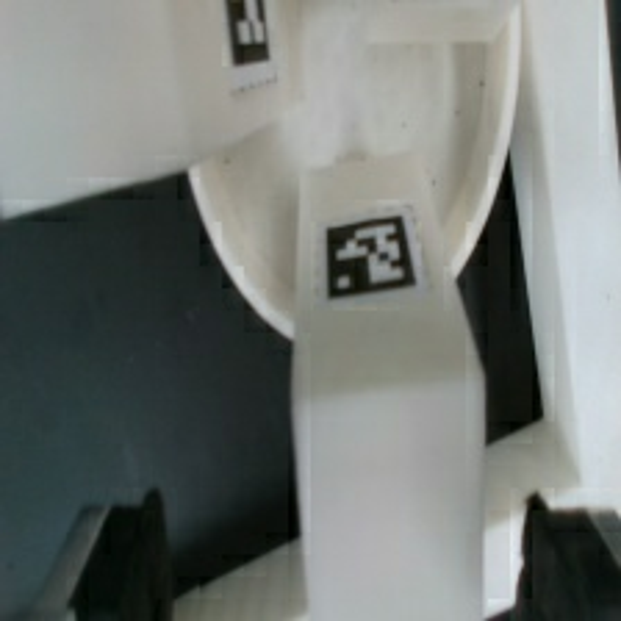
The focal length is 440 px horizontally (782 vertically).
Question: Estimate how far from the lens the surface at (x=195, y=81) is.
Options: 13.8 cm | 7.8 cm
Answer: 7.8 cm

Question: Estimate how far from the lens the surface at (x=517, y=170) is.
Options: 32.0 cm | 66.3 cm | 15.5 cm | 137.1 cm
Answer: 15.5 cm

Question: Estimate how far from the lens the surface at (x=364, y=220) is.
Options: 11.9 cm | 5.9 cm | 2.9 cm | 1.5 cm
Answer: 11.9 cm

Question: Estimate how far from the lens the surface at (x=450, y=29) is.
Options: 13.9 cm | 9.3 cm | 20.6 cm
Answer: 13.9 cm

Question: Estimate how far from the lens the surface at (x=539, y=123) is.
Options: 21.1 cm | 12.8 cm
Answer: 12.8 cm

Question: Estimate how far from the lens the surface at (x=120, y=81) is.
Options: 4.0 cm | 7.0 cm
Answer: 7.0 cm

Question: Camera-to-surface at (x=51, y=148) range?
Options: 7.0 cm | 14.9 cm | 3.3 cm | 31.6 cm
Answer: 7.0 cm

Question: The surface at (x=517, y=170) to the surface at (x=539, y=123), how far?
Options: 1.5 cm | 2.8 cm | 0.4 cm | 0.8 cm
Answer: 2.8 cm

